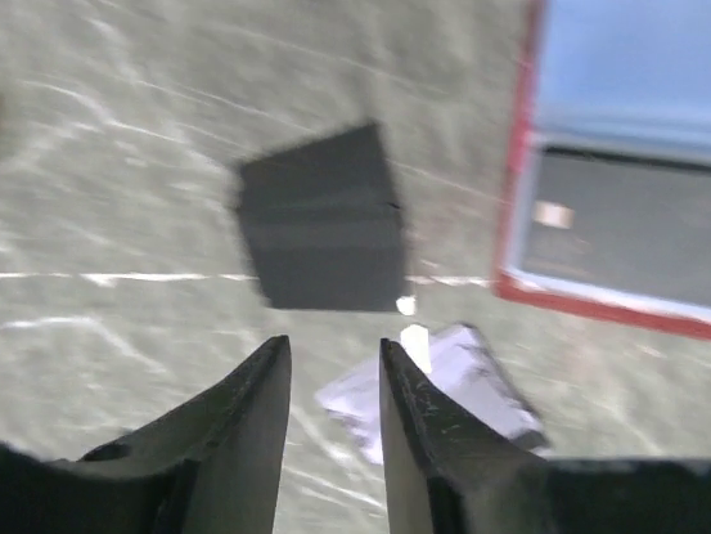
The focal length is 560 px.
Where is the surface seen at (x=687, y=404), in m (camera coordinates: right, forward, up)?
(0.145, 0.238, -0.060)

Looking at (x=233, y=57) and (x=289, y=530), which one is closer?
(x=233, y=57)

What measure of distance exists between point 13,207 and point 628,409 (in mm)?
392

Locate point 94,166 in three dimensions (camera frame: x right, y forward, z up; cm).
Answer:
(-15.6, 33.2, 6.0)

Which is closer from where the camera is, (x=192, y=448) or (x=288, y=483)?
(x=192, y=448)

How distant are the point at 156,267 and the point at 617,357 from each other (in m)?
0.260

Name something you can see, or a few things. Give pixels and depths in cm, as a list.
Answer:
- black card (322, 216): 27.7 cm
- holder (637, 309): 23.3 cm
- silver card (463, 384): 27.6 cm

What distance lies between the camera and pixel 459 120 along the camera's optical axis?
238 mm

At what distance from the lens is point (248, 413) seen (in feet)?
0.302

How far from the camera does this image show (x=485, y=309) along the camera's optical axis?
0.859 ft

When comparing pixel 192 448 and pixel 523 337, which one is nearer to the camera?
pixel 192 448

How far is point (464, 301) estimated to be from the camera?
0.264 m

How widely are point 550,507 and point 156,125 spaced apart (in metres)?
0.310

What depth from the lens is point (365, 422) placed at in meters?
0.313

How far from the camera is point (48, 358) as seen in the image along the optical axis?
1.370 feet

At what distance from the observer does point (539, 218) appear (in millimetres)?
237

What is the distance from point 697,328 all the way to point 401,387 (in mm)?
180

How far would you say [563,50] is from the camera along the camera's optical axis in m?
0.205
